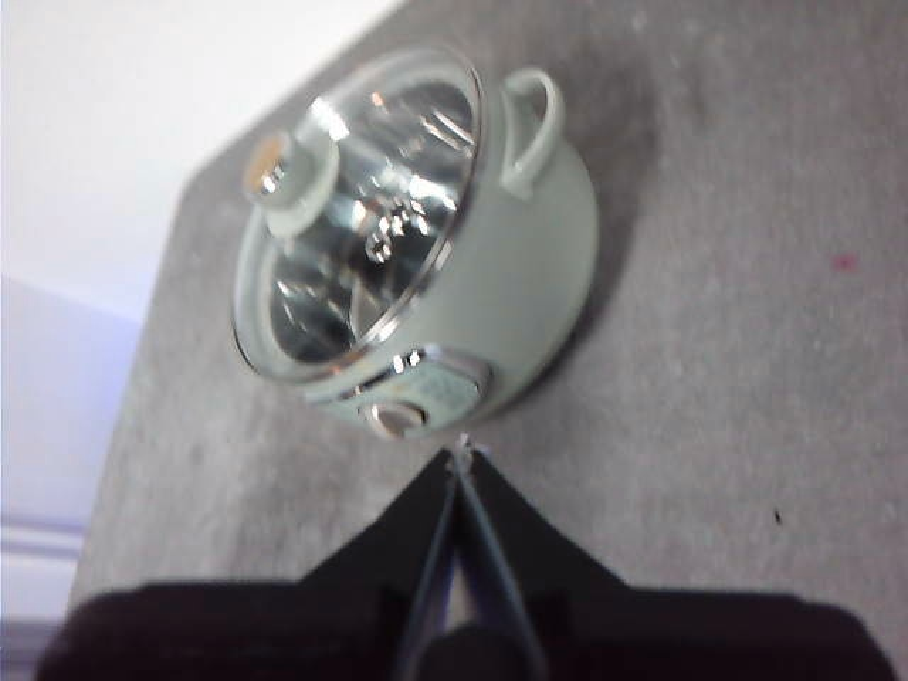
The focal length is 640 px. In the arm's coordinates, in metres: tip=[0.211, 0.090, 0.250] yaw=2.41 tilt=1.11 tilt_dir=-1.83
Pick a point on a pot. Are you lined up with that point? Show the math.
Pot: pixel (407, 332)
Where the gripper would land, going straight down: (835, 630)
Error right in the picture ≈ -0.136 m
Error up in the picture ≈ 0.143 m
Picture right, in the arm's axes = (cos(yaw), sin(yaw)) = (cos(2.41), sin(2.41)) = (-0.744, 0.668)
Picture up, in the arm's axes = (-sin(yaw), cos(yaw)) = (-0.668, -0.744)
Move = error right × picture right + error up × picture up = -0.136 × (-0.744, 0.668) + 0.143 × (-0.668, -0.744) = (0.006, -0.197) m
Goal = tip + move = (0.211, 0.090) + (0.006, -0.197) = (0.217, -0.107) m
Length of the move = √(0.006² + (-0.197)²) = 0.197 m
Lined up (within 0.02 m)? 0.197 ≥ 0.02, so no
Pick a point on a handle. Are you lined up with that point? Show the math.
Handle: pixel (521, 169)
Where the gripper would land, going straight down: (835, 630)
Error right in the picture ≈ -0.057 m
Error up in the picture ≈ 0.212 m
Picture right, in the arm's axes = (cos(yaw), sin(yaw)) = (cos(2.41), sin(2.41)) = (-0.744, 0.668)
Picture up, in the arm's axes = (-sin(yaw), cos(yaw)) = (-0.668, -0.744)
Move = error right × picture right + error up × picture up = -0.057 × (-0.744, 0.668) + 0.212 × (-0.668, -0.744) = (-0.099, -0.196) m
Goal = tip + move = (0.211, 0.090) + (-0.099, -0.196) = (0.112, -0.106) m
Length of the move = √((-0.099)² + (-0.196)²) = 0.220 m
Lined up (within 0.02 m)? 0.220 ≥ 0.02, so no
